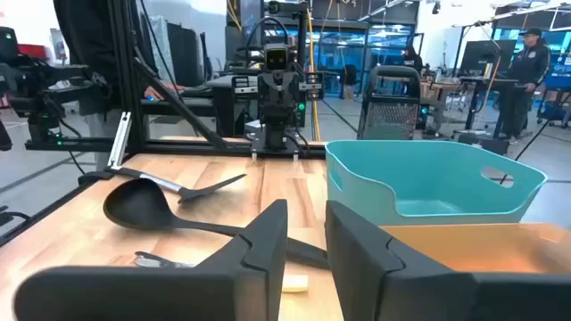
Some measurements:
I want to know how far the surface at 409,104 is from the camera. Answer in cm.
61.1
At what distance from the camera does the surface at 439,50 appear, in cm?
530.6
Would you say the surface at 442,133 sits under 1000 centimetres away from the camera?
yes
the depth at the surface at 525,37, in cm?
383.6
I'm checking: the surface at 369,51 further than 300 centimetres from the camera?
yes
